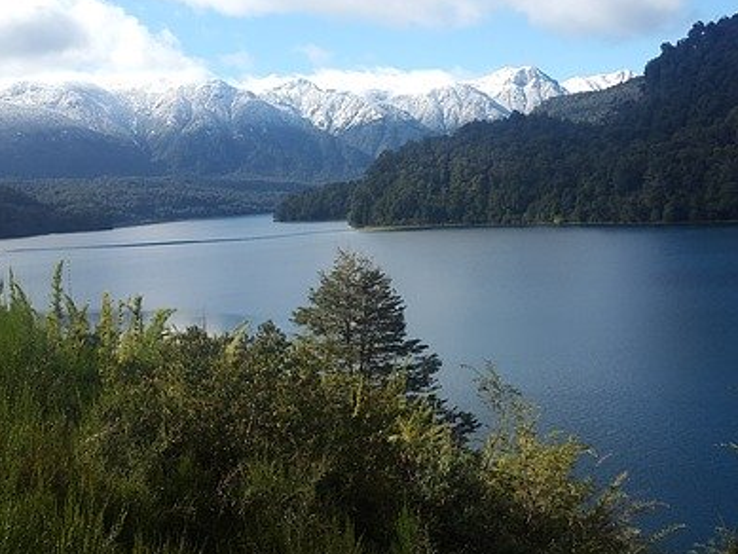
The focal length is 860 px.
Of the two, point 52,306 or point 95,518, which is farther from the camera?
point 52,306

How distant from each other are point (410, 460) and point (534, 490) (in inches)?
114

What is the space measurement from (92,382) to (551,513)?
3.75 metres

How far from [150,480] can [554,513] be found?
4.28 m

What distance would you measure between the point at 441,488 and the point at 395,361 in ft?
94.4

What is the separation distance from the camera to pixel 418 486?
185 inches

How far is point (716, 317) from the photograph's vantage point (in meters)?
56.0

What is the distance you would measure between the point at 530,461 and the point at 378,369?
2235 centimetres

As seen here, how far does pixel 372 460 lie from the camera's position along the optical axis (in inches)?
176

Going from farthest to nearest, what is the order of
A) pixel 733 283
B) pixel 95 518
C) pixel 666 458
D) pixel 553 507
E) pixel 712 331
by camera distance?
pixel 733 283, pixel 712 331, pixel 666 458, pixel 553 507, pixel 95 518

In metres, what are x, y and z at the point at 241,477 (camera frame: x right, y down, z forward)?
(-0.53, 0.84, 3.68)

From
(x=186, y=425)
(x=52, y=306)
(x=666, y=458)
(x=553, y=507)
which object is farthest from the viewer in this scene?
(x=666, y=458)

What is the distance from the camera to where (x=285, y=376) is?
472 centimetres

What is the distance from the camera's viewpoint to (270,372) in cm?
458

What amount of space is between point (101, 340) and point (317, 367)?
4.97ft

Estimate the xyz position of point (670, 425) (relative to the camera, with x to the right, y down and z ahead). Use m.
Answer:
(11.45, 5.65, 32.37)

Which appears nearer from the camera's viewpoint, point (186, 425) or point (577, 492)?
point (186, 425)

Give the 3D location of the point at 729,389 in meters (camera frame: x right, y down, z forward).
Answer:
(15.97, 5.01, 37.67)

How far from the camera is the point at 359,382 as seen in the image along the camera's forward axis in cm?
538

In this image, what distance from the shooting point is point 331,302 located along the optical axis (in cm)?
3263

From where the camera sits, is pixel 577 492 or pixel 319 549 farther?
pixel 577 492

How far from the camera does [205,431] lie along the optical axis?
157 inches

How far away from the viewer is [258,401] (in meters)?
4.25
